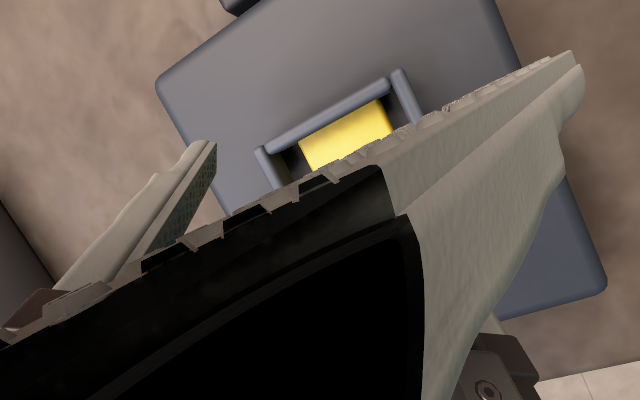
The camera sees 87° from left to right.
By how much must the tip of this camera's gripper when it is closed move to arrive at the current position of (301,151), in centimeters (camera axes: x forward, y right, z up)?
(3.8, -0.1, 1.5)

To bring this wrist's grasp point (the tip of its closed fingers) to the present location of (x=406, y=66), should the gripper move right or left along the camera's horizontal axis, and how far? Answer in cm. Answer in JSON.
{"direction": "right", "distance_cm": 5.6}

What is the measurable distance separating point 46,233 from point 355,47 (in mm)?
328

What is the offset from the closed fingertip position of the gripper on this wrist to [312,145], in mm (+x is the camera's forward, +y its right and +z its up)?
(25, 6, 16)

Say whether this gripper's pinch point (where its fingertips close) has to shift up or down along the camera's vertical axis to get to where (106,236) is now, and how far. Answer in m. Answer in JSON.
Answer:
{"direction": "down", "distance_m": 0.025}

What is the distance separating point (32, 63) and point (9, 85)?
3.4cm

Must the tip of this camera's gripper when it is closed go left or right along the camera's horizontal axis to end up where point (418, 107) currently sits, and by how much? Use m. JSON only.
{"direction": "right", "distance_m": 0.058}

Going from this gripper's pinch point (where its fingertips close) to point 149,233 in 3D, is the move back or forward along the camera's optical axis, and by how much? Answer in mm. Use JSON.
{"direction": "back", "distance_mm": 72}

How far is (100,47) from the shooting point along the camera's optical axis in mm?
252

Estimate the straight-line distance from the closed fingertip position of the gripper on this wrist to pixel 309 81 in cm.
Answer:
5.9

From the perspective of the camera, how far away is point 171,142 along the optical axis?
25.9cm

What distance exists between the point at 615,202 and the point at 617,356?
109 millimetres

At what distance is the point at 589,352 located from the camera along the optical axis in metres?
0.23

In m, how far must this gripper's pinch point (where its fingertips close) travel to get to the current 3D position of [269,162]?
0.03

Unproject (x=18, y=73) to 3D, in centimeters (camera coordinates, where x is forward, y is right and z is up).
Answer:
(27.5, -24.7, 10.4)

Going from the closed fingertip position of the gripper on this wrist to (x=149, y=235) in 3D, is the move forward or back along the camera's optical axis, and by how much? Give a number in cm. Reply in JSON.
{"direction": "back", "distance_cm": 7.2}

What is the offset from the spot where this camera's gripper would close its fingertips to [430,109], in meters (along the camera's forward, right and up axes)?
(0.015, 0.070, 0.034)

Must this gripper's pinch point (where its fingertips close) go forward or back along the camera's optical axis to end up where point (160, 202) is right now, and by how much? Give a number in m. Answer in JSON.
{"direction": "back", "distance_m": 0.060}

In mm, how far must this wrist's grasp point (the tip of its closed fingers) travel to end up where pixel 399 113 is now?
66

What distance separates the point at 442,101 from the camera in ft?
0.59
